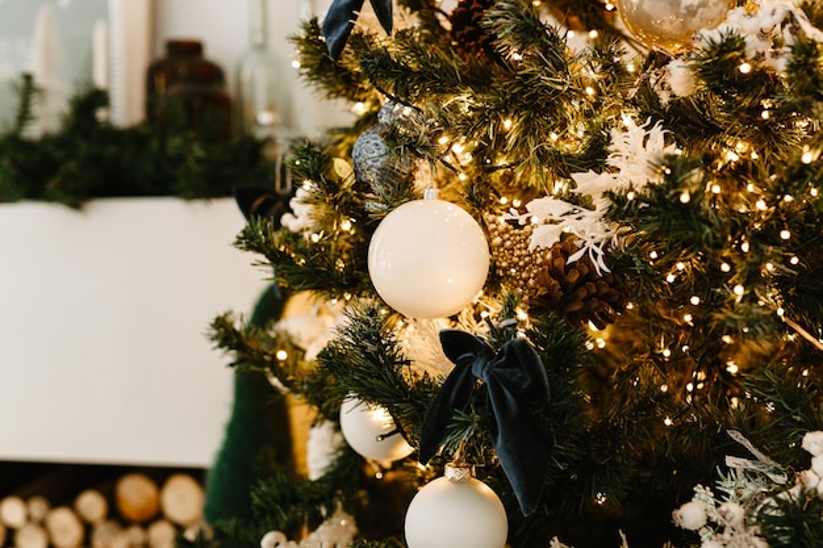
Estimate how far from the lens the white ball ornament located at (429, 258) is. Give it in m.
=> 0.914 m.
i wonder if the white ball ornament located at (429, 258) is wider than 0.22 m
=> Nope.
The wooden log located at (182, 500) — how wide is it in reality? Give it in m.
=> 0.070 m.
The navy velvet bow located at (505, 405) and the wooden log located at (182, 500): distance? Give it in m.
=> 0.813 m.
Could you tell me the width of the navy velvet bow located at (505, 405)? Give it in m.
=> 0.100 m.
